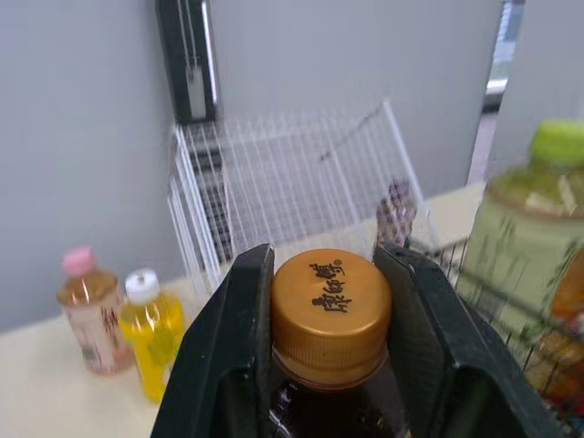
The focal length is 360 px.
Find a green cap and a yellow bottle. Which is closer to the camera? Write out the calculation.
Green cap: pixel (558, 139), depth ≈ 19.9 cm
Yellow bottle: pixel (152, 324), depth ≈ 34.4 cm
Comparison: 19.9 < 34.4
Closer: green cap
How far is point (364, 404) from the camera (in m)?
0.081
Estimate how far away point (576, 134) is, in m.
0.198
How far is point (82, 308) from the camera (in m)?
0.379
